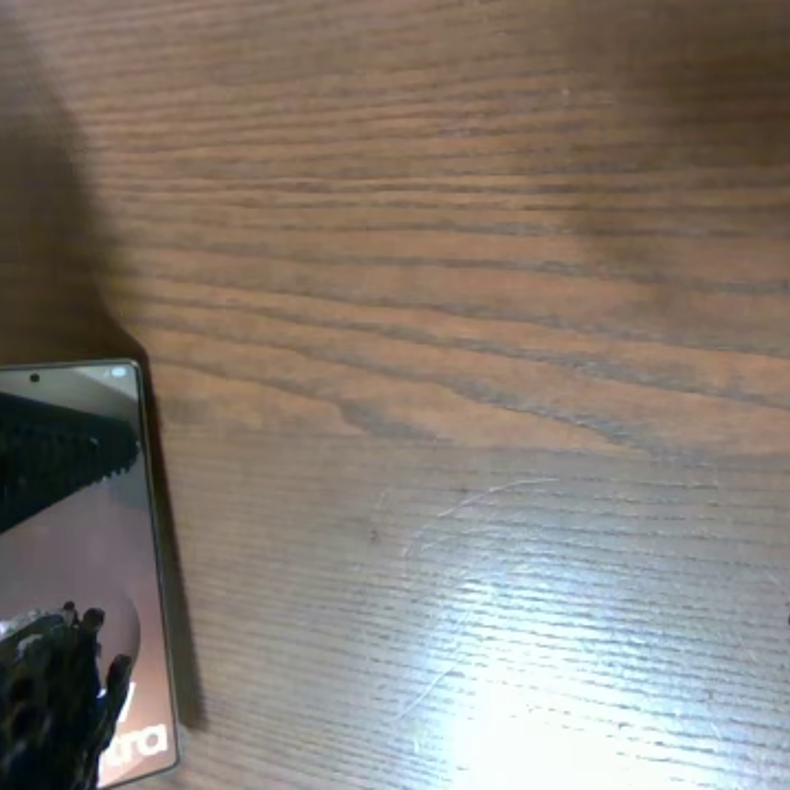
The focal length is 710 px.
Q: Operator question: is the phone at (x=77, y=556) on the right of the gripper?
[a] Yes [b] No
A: [b]
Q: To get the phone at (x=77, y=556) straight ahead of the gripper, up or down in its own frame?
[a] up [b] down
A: [b]
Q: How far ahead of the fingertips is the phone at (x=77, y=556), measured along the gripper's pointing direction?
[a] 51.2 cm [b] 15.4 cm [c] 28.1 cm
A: [b]
